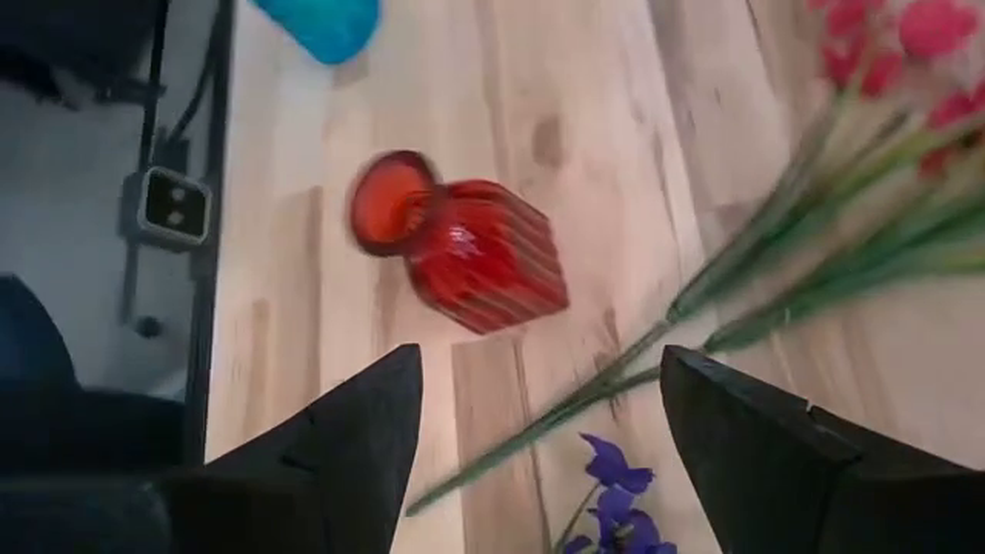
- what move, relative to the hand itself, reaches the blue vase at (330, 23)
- Left 12.3 cm, then up 9.7 cm, then forward 26.6 cm.
